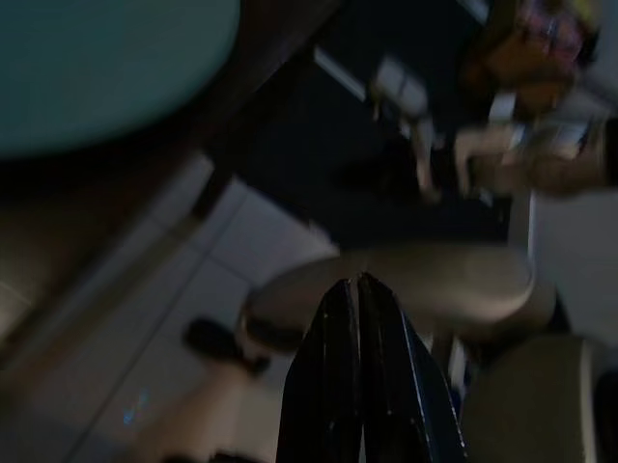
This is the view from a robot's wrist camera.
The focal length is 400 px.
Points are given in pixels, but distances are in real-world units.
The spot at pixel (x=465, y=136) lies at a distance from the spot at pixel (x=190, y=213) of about 718mm.
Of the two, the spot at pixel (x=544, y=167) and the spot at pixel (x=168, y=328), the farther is the spot at pixel (x=168, y=328).
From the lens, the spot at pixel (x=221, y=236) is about 982mm away.
